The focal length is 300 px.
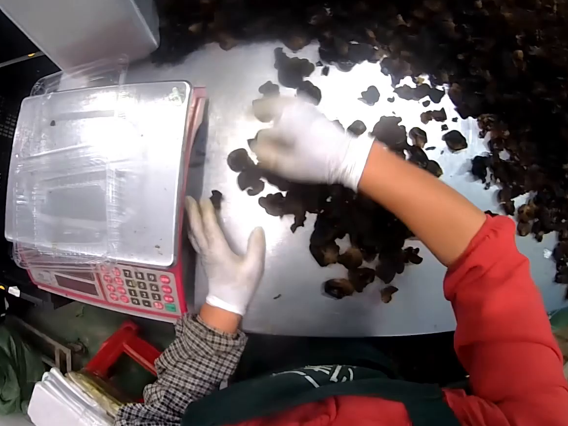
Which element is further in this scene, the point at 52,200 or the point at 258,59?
the point at 258,59

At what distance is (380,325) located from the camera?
42.1 cm

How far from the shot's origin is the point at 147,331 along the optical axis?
1.124 meters

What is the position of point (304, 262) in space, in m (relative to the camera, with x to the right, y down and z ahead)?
(0.029, 0.070, 0.419)

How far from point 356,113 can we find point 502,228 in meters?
0.274

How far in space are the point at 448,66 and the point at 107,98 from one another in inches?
20.70

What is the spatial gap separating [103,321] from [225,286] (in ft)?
4.418

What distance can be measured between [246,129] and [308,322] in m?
0.297

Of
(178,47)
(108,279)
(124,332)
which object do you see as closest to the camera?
(108,279)

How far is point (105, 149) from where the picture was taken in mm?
313

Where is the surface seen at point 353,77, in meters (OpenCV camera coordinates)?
(0.112, -0.213, 0.432)

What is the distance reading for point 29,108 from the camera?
0.971ft

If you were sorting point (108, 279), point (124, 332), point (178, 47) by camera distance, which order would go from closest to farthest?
point (108, 279), point (178, 47), point (124, 332)

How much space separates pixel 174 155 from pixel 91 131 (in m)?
0.127

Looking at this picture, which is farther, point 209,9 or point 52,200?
point 209,9

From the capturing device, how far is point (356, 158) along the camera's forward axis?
11.45 inches

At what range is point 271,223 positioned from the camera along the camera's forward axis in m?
0.417

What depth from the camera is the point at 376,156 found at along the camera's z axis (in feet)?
0.933

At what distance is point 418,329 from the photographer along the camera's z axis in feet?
1.363

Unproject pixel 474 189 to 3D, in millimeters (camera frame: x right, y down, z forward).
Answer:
(327, -36, 437)

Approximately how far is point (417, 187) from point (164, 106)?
0.288 metres

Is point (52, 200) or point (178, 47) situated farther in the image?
point (178, 47)

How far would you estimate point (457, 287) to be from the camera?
0.852 ft
